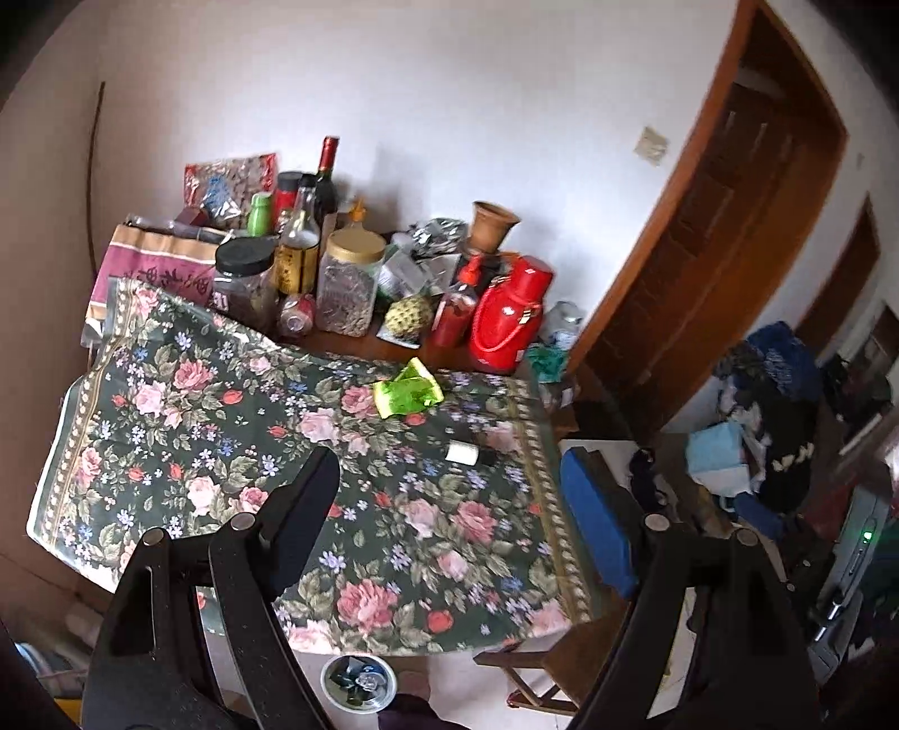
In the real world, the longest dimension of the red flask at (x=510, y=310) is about 19.9 cm.
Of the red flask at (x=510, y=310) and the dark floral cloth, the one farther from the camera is the red flask.
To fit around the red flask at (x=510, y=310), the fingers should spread 10.1 cm.
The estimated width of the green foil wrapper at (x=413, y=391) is 5.7 cm.
